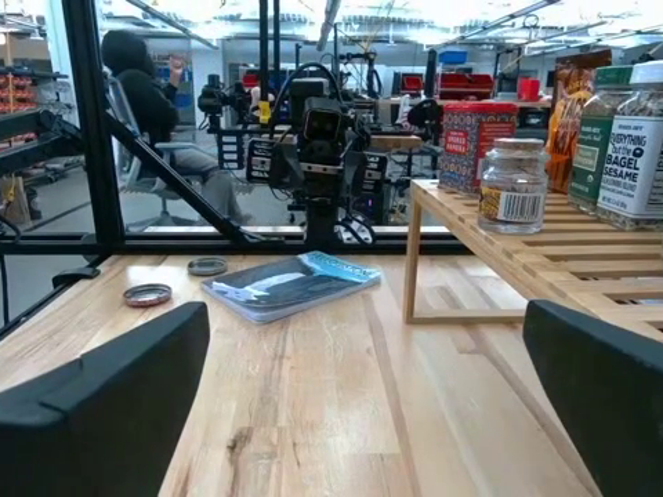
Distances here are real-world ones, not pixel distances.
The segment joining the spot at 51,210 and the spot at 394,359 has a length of 423.7 cm.
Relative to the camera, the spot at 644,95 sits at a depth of 28.9 cm.
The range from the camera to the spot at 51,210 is 385.4 cm.
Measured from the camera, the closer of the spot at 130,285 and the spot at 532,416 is the spot at 532,416.
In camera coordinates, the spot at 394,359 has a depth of 46.1 cm.
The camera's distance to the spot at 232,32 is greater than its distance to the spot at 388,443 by 408.9 cm.
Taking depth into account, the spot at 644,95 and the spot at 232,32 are 477.4 cm apart.
